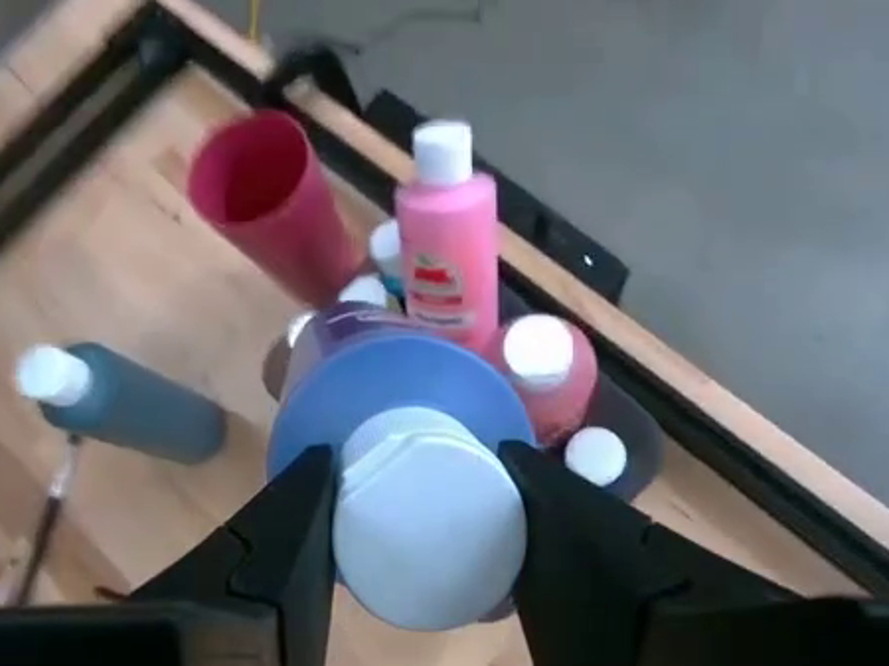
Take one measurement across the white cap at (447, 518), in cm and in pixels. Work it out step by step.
True size ≈ 2.6 cm
Opposite edges: (334, 518), (524, 518)
Size in pixels = 524 - 334 = 190 px
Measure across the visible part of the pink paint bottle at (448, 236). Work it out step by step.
True size ≈ 4.6 cm
Opposite edges: (402, 236), (496, 236)
Size in pixels = 496 - 402 = 94 px
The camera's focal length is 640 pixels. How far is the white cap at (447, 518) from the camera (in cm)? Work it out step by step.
Distance from the camera = focal length * true size / size in pixels = 640 * 2.6 / 190 = 8.8 cm
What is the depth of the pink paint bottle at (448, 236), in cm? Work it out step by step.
Distance from the camera = focal length * true size / size in pixels = 640 * 4.6 / 94 = 31.3 cm
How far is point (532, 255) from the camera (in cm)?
44.1
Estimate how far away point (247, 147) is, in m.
0.39
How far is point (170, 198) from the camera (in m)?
0.54
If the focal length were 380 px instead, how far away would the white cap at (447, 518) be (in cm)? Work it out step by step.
Distance from the camera = focal length * true size / size in pixels = 380 * 2.6 / 190 = 5.2 cm
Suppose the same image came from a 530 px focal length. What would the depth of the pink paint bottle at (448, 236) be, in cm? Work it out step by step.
Distance from the camera = focal length * true size / size in pixels = 530 * 4.6 / 94 = 25.9 cm
